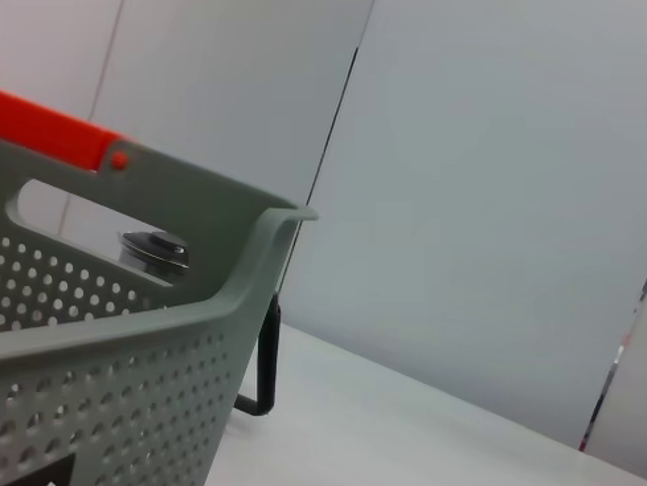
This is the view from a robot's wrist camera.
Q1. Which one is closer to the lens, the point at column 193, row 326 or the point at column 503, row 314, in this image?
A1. point at column 193, row 326

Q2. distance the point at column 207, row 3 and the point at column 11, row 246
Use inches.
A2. 12.6

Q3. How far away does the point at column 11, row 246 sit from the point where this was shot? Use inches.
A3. 17.2

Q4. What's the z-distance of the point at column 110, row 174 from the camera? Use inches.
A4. 16.5

